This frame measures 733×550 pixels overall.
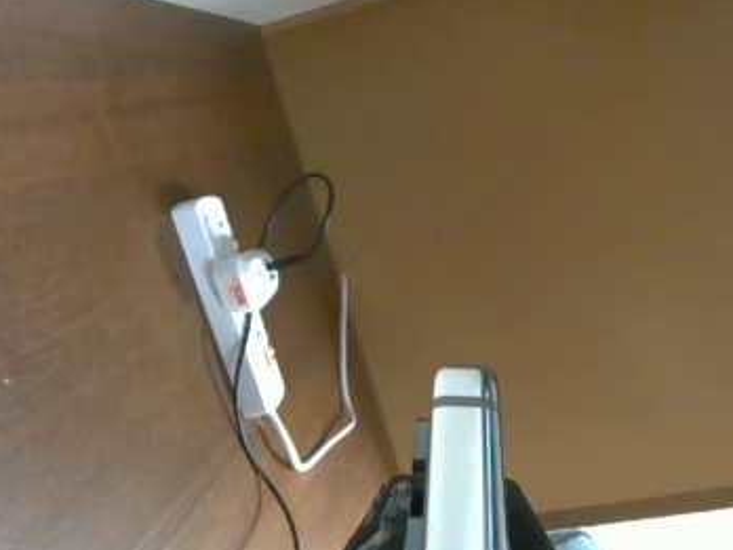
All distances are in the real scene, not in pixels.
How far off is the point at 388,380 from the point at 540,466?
0.905ft

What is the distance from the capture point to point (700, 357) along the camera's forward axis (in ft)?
3.103

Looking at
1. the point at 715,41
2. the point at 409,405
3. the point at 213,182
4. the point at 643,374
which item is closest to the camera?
the point at 213,182

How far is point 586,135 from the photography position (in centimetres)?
91.5

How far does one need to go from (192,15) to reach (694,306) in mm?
750

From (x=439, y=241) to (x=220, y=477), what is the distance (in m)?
0.519

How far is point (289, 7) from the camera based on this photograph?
0.901 m

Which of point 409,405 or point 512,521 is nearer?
point 512,521

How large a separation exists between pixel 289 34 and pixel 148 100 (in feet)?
1.337

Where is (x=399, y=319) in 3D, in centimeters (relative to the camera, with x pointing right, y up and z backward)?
(5.3, -6.8, -105.6)

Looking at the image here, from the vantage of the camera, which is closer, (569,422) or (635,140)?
(635,140)

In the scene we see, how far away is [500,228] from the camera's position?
97.8cm

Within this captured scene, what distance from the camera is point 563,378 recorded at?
1.009 metres

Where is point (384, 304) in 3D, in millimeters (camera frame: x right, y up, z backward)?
(31, -45, -1056)

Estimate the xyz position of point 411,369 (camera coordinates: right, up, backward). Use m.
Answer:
(0.074, -0.148, -1.074)

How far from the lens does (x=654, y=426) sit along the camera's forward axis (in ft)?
3.245

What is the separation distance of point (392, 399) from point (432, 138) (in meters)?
0.415

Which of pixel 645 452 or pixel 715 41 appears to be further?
pixel 645 452

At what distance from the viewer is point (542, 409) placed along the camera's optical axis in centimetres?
103.0

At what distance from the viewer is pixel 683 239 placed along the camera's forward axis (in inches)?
35.95

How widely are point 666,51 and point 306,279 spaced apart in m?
0.566

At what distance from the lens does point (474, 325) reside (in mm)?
1026

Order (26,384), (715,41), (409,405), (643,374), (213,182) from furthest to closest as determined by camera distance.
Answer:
(409,405) → (643,374) → (715,41) → (213,182) → (26,384)
